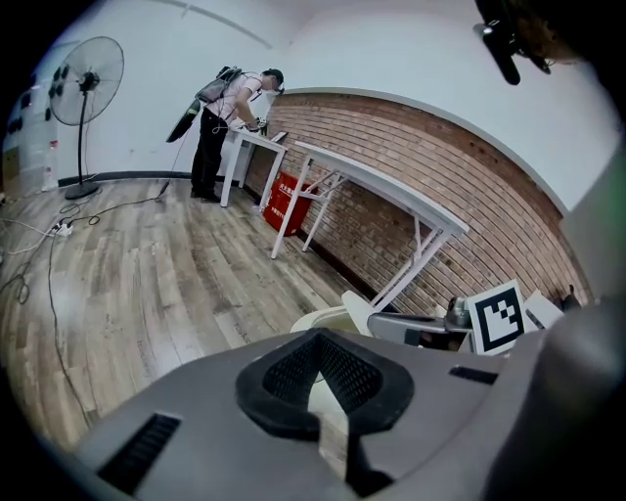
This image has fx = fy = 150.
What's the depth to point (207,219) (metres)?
1.044 metres
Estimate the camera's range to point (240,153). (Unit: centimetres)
170.2 centimetres
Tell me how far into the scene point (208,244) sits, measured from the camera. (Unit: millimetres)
852 millimetres
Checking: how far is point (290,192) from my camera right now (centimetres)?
121.3 centimetres
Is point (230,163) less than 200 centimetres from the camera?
yes
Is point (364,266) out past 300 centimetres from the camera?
no
